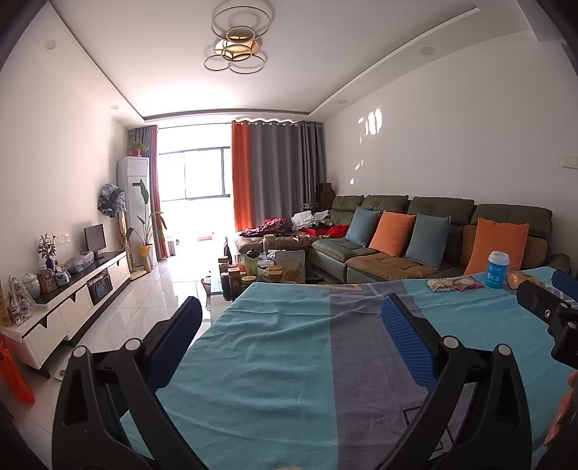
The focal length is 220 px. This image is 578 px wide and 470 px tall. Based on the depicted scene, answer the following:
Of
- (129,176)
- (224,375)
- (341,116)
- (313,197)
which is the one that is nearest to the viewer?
(224,375)

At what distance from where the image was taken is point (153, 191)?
3135mm

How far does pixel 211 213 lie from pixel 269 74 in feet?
8.971

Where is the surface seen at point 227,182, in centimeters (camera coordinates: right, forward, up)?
(-122.0, 401.5, 96.5)

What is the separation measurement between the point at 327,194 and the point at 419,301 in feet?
11.669

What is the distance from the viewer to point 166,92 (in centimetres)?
211.5

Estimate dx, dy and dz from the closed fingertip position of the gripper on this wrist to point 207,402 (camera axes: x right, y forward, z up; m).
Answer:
(-0.087, 0.037, -0.139)

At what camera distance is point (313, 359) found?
25.0 centimetres

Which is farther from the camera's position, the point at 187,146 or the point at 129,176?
the point at 187,146

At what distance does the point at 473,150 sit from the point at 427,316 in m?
1.850

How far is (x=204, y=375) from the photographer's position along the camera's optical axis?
0.691 ft

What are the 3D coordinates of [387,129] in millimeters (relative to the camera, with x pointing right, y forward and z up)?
(1189, 2387, 1292)

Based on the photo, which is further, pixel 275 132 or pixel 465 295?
pixel 275 132

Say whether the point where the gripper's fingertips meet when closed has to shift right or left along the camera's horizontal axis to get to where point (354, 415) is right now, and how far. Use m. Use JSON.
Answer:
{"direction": "right", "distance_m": 0.060}

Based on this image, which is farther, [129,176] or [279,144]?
[279,144]

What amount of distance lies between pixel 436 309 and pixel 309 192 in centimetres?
383.3

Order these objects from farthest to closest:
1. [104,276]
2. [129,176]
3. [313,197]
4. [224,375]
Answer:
[313,197] → [129,176] → [104,276] → [224,375]

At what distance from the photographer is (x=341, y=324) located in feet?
1.069

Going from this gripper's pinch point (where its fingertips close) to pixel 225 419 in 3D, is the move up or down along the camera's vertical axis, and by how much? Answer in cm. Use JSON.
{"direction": "down", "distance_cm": 14.2}

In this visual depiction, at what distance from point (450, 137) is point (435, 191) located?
55.6 cm

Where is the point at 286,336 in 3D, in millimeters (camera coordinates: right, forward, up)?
(-8, 300, -149)

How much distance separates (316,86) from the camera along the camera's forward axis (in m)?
2.537

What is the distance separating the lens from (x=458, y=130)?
1.411m

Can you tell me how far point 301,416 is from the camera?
15.9cm

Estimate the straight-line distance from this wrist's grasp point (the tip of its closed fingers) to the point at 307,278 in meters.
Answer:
1.249

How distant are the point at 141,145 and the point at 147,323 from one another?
2877mm

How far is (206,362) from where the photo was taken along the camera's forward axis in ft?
0.767
